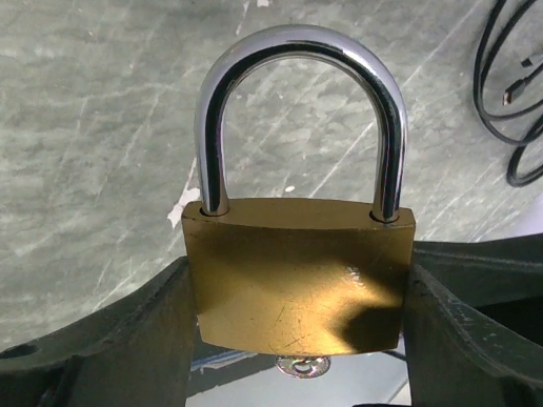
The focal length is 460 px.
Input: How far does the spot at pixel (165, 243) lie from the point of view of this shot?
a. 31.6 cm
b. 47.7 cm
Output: a. 31.6 cm
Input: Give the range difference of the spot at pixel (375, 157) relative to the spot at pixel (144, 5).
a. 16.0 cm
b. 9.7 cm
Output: a. 16.0 cm
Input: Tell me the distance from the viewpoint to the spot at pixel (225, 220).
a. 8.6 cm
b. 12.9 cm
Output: b. 12.9 cm
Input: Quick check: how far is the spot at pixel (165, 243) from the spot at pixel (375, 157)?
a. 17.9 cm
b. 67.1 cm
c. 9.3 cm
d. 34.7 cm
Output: a. 17.9 cm
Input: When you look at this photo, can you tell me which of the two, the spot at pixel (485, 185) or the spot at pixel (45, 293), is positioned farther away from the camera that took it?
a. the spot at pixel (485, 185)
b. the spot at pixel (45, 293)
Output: a. the spot at pixel (485, 185)
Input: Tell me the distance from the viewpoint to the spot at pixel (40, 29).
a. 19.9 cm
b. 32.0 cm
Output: a. 19.9 cm
